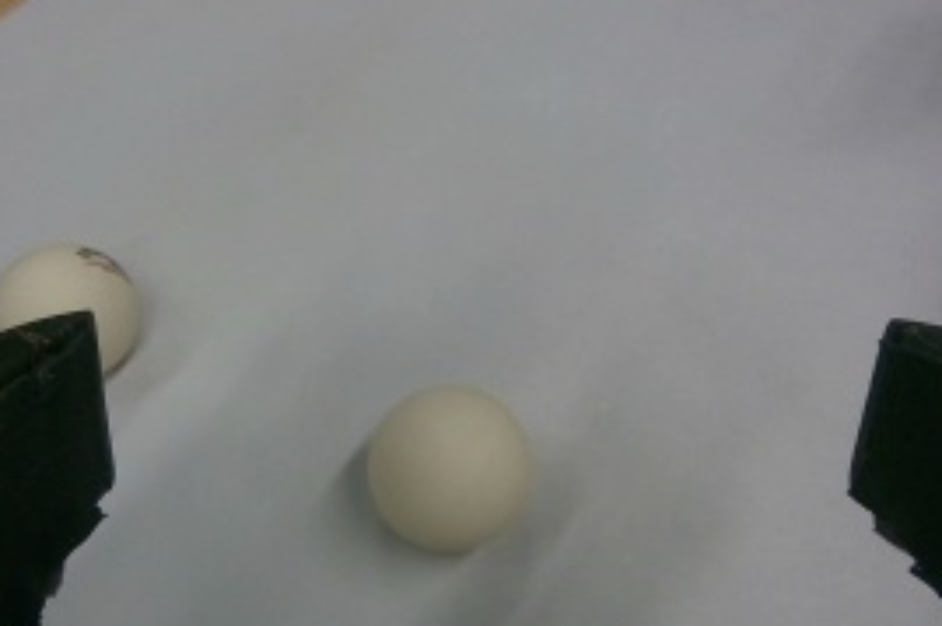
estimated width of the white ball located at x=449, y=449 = 3.7cm
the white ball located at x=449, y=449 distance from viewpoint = 16.9cm
